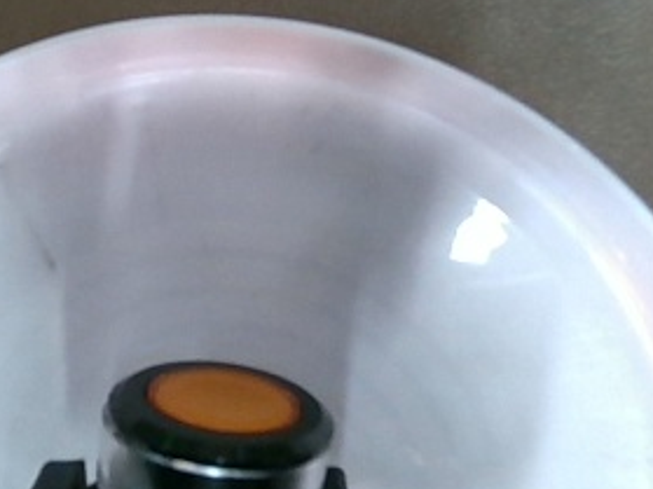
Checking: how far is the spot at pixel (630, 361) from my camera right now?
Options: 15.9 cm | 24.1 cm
15.9 cm

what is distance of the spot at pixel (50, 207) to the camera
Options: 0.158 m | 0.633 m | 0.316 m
0.158 m

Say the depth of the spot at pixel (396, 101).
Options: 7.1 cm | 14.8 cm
14.8 cm

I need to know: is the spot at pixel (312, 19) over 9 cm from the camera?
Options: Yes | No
Yes

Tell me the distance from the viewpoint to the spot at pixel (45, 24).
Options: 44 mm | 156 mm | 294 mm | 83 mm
156 mm

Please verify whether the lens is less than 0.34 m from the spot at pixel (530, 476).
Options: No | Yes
Yes

